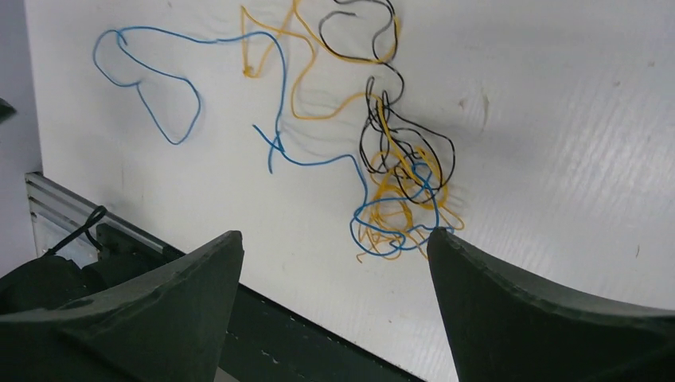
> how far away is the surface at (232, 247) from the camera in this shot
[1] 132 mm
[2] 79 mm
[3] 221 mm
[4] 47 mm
1
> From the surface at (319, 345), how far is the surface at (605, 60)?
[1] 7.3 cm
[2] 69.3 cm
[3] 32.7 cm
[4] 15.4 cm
3
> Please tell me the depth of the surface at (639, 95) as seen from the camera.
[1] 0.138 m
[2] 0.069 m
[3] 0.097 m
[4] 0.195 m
4
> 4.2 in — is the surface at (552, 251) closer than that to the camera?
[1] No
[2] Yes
1
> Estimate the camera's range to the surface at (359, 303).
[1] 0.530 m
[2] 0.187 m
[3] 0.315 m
3
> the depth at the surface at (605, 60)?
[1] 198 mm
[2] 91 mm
1
